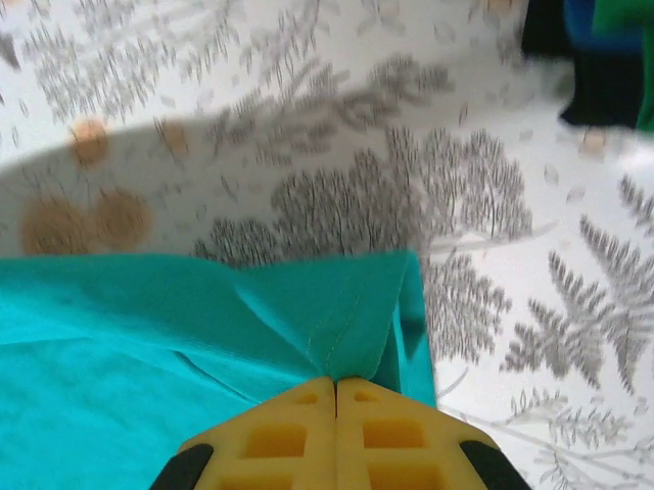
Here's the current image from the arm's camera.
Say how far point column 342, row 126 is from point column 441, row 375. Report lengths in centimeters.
Around 11.8 cm, point to point.

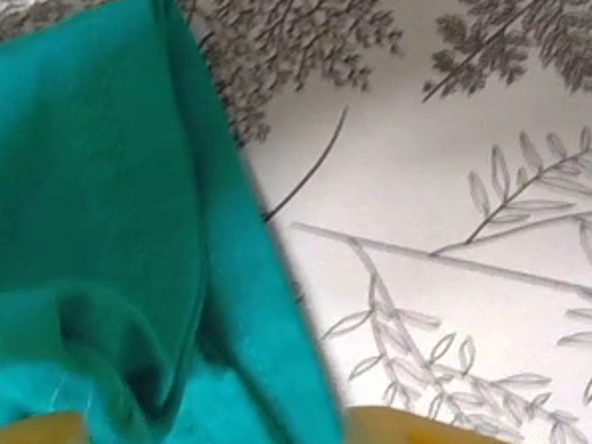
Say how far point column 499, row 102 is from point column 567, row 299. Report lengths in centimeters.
Around 3.5 cm, point to point.

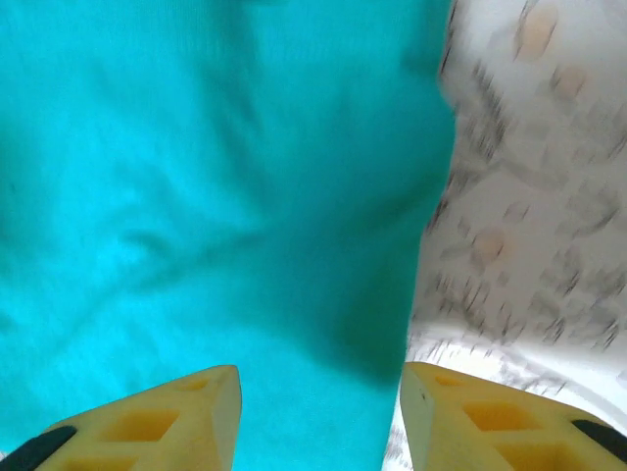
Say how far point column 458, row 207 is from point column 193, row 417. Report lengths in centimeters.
Around 10.0 cm, point to point.

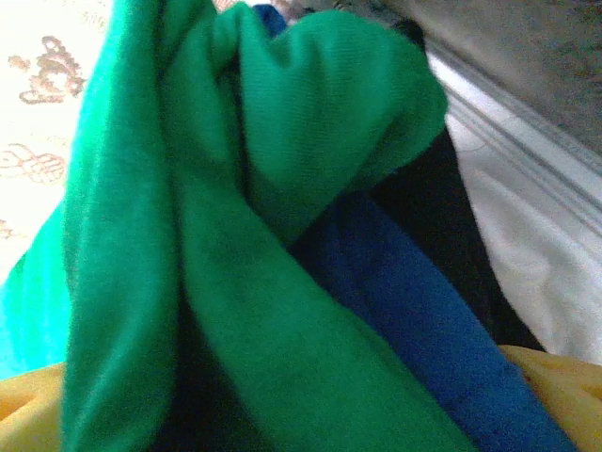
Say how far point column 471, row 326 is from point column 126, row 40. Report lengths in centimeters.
Around 8.9 cm, point to point.

